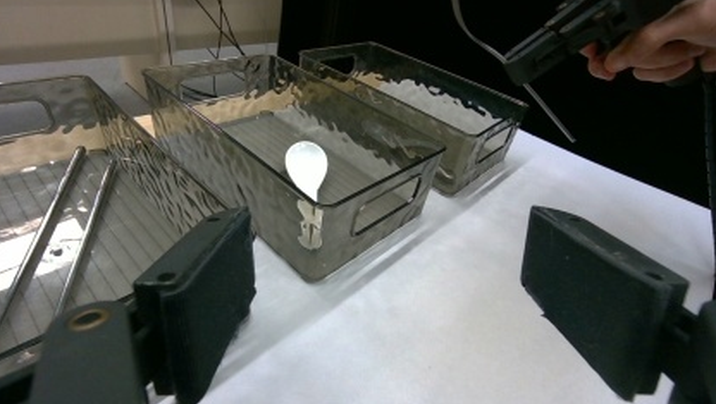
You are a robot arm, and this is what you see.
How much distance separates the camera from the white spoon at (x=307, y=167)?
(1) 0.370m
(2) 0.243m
1
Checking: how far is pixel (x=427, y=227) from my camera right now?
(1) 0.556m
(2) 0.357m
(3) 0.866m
2
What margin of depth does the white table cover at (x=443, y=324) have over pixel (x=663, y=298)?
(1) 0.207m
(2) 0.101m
1
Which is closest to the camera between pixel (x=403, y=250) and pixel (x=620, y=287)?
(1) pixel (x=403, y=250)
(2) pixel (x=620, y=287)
2
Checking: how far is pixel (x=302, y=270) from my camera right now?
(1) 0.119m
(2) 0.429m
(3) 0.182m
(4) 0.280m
4
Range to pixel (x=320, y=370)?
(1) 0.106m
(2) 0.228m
2
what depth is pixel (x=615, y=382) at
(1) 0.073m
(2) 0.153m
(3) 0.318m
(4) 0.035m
1
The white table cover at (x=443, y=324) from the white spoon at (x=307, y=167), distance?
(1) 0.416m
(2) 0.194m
2
